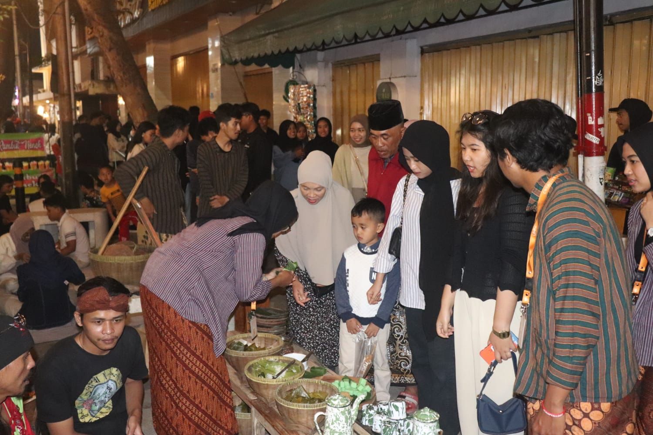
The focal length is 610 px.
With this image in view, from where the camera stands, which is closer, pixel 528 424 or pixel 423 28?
pixel 528 424

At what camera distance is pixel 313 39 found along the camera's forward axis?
22.6ft

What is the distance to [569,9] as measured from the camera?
17.5ft

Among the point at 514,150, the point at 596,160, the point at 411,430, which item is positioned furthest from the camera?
the point at 596,160

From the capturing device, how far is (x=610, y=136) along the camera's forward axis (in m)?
5.42

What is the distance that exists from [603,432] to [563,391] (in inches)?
8.7

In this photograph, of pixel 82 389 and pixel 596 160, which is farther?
pixel 596 160

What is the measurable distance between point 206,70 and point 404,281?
13.1 metres

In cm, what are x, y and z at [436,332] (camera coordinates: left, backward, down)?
(-58, -321, 61)

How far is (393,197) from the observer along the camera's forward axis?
3.57 meters

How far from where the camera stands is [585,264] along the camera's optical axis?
184 centimetres

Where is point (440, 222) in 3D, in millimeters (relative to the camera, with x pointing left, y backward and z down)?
(-595, -3168, 26)

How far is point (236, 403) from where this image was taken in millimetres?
3750

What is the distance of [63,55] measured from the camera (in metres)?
12.4

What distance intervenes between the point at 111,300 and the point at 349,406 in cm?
119

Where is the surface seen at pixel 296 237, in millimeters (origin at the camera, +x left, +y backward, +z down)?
(211, -4289, 140)

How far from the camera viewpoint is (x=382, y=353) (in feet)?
12.7

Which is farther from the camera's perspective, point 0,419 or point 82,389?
point 82,389

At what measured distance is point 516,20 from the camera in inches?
231

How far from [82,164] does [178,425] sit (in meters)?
10.5

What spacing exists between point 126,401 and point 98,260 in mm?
2413

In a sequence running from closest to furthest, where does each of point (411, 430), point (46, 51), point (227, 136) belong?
point (411, 430) < point (227, 136) < point (46, 51)

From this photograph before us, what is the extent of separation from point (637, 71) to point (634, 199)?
5.31 ft
